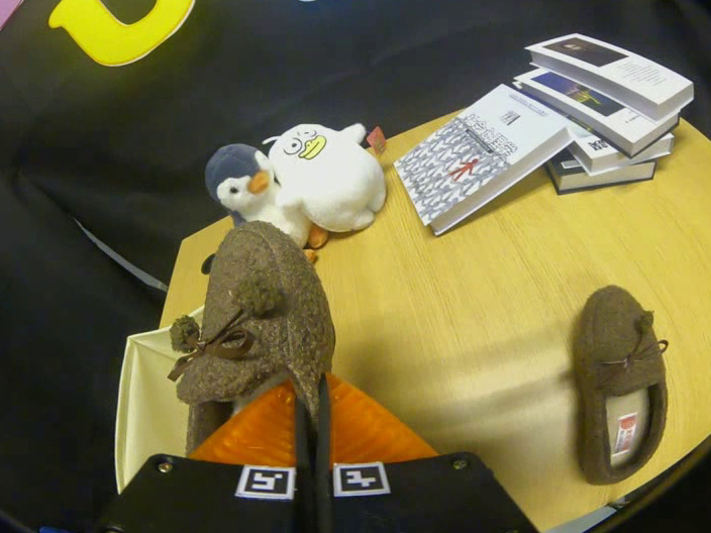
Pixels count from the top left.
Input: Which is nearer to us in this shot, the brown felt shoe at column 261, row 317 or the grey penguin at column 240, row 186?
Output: The brown felt shoe, I think.
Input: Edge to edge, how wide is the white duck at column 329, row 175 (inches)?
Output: 5.8 in wide.
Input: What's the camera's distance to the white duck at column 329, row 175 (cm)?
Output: Close to 44.7 cm.
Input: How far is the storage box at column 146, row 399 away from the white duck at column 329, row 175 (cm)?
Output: 41.4 cm
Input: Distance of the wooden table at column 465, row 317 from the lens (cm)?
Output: About 34.5 cm.
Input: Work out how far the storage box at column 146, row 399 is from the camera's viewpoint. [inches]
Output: Estimated at 13.0 in.
